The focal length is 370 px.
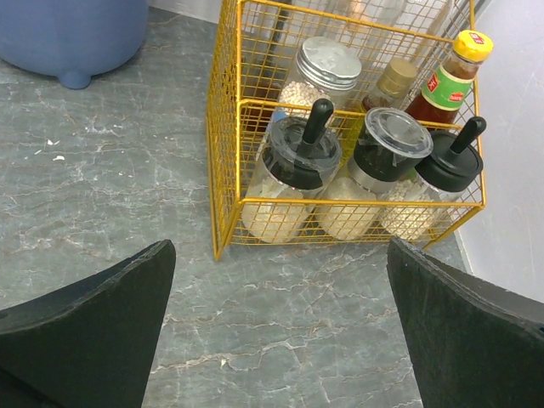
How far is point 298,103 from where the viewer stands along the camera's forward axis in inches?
12.95

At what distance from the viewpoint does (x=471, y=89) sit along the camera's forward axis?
0.38 meters

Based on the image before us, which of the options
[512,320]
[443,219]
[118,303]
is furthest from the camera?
[443,219]

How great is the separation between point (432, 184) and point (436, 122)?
0.06 meters

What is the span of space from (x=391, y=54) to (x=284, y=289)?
26.1 centimetres

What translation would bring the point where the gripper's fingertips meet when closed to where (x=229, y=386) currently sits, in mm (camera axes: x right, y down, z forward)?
(-39, 140, 168)

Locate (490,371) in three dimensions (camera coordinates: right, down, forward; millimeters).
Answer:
(45, 35, 74)

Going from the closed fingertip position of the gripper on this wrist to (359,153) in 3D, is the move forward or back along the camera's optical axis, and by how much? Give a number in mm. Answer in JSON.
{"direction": "forward", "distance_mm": 169}

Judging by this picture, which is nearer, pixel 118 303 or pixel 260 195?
pixel 118 303

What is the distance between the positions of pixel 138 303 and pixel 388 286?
0.36 m

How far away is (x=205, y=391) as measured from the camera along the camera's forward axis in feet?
1.02

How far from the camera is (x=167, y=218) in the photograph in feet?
1.29

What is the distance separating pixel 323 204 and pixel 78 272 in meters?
0.23

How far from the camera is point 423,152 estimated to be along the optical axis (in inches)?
11.76

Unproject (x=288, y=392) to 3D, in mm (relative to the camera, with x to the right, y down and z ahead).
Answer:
(15, 169, 327)

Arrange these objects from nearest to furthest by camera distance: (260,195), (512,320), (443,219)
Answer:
(512,320) → (260,195) → (443,219)

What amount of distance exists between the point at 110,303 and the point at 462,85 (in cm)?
35.8

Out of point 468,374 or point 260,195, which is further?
point 260,195

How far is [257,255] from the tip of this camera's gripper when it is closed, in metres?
0.25

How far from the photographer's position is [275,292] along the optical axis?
379 mm

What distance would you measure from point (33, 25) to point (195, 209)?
0.838 feet

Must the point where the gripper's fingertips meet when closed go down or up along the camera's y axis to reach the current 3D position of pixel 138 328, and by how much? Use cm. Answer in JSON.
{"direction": "down", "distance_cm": 2.1}

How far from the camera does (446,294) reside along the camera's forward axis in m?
0.09

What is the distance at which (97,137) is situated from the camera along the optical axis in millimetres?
432

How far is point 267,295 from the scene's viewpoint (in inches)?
14.77

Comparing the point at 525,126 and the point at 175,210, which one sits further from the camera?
the point at 525,126

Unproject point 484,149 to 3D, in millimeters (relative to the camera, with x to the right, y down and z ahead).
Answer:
(319, -82, 538)
